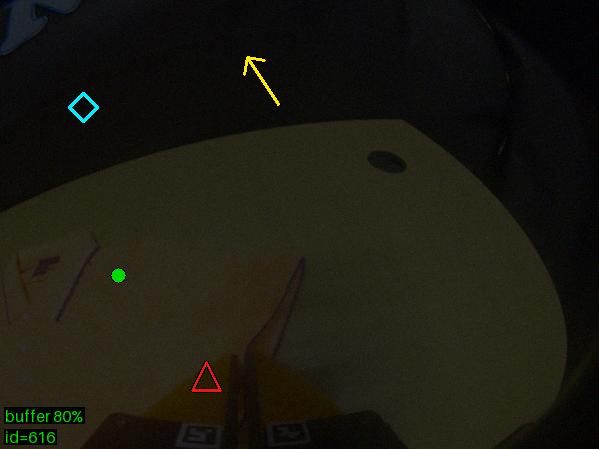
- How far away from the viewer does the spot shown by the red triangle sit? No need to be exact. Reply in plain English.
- Close to 4 inches.
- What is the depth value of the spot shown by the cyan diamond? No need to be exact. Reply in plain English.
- The depth is 9 inches.
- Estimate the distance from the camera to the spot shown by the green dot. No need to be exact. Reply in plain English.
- The spot shown by the green dot sits about 7 inches away.
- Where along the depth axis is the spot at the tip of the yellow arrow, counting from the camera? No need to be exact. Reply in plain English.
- The spot at the tip of the yellow arrow sits about 11 inches away.
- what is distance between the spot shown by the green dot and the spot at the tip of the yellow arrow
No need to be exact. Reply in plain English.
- That's roughly 14 inches.
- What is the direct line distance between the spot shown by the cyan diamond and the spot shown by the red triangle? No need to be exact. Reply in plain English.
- About 17 inches, straight-line.
